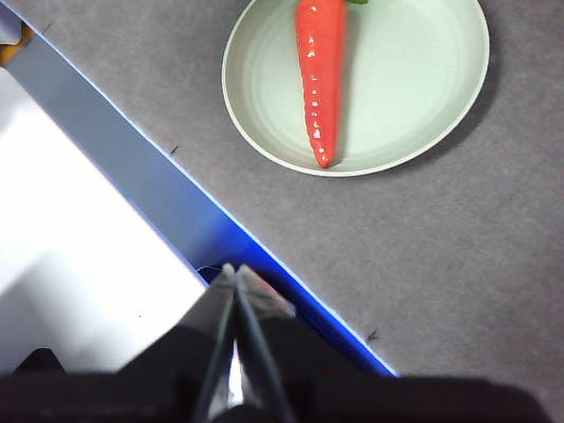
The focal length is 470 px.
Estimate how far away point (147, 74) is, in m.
0.438
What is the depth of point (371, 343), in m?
0.316
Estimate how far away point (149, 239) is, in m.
0.390
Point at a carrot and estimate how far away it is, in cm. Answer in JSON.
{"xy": [322, 69], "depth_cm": 35.8}
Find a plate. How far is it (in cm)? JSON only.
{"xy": [418, 56], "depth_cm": 36.7}
